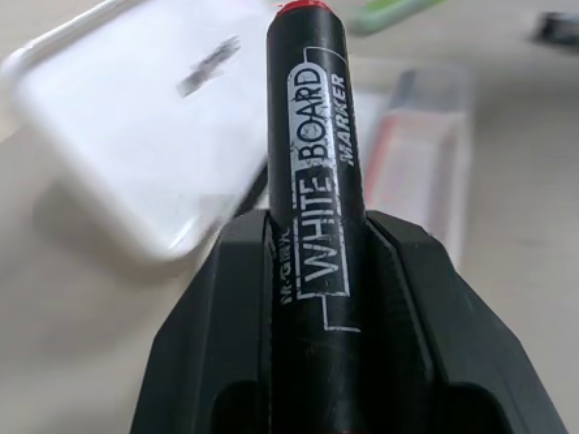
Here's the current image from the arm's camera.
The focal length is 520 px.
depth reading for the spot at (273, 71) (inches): 4.3
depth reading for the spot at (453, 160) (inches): 9.8
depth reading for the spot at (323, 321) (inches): 3.0
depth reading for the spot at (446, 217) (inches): 8.6
